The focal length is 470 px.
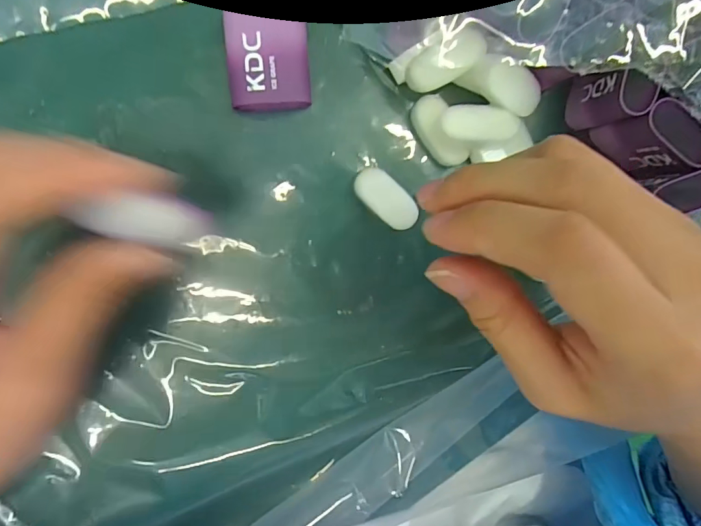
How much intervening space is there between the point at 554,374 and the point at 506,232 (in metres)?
0.057

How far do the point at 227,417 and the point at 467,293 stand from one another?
0.136 m

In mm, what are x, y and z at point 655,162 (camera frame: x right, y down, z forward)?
(134, -44, 205)

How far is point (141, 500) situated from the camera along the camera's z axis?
0.757 ft

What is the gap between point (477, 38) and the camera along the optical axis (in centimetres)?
19.2

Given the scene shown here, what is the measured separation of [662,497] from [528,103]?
228mm

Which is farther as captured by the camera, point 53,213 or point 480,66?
point 480,66

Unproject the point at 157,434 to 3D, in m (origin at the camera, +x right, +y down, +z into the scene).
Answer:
(-0.093, 0.083, 0.224)

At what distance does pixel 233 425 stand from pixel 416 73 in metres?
0.177

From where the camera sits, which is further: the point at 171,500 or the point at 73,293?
the point at 171,500

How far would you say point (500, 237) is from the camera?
4.77 inches

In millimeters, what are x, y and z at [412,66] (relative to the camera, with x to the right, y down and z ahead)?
(26, -81, 193)

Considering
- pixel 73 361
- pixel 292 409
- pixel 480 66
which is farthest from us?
pixel 292 409

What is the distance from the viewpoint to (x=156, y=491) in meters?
0.230

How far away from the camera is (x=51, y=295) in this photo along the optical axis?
13.4 centimetres

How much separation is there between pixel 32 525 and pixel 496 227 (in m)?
0.263

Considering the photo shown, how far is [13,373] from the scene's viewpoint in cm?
13.4

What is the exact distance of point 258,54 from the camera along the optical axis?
0.637 ft

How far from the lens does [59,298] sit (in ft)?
0.447

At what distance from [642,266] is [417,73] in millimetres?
119

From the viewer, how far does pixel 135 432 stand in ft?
0.732

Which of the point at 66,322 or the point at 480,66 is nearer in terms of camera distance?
the point at 66,322

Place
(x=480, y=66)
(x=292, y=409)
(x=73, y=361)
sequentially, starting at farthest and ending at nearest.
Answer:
(x=292, y=409) → (x=480, y=66) → (x=73, y=361)
